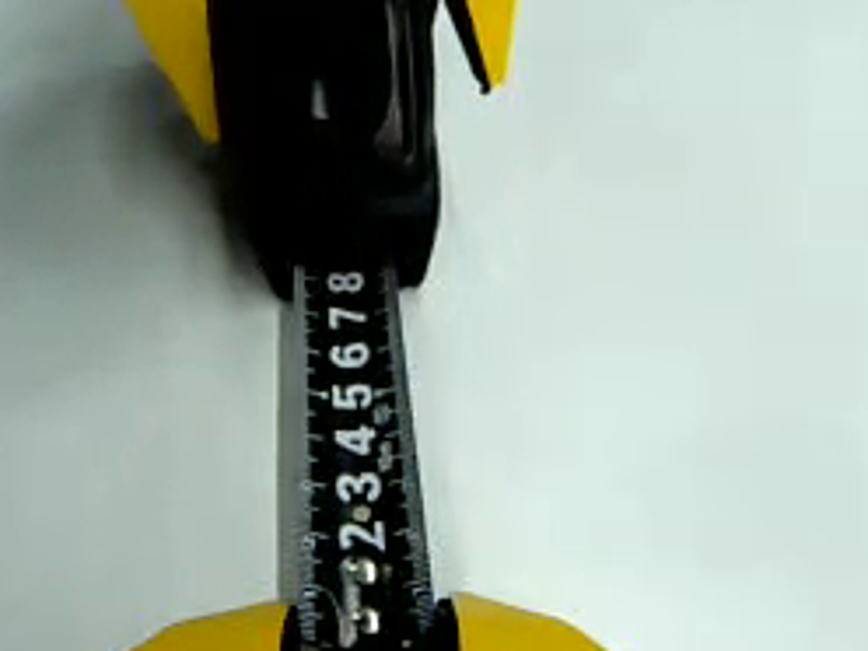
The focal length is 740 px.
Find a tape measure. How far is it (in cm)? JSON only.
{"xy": [365, 596], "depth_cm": 11.8}
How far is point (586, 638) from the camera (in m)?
0.086
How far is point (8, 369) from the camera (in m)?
0.169
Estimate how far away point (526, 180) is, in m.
0.203
